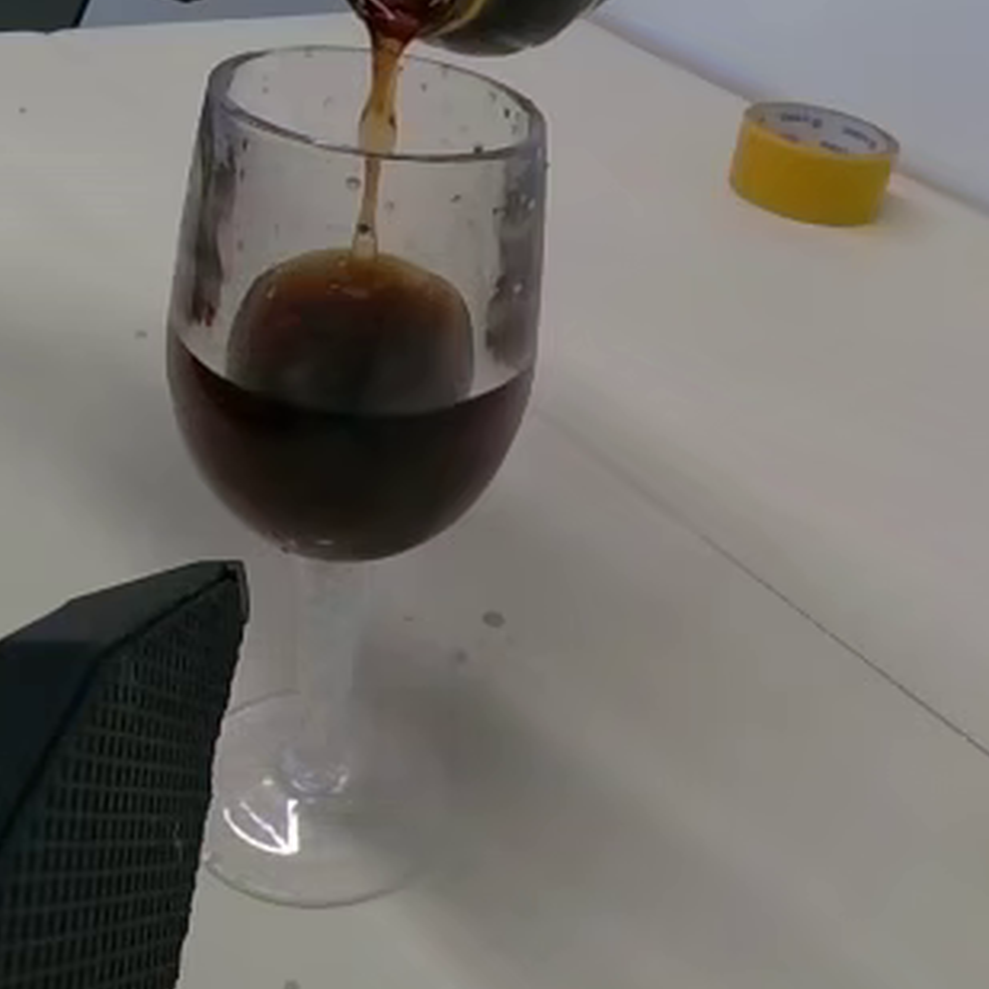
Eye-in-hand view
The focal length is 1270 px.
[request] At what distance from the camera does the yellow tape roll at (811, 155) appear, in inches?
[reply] 26.3 in.
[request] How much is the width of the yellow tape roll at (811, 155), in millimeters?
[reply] 84 mm.
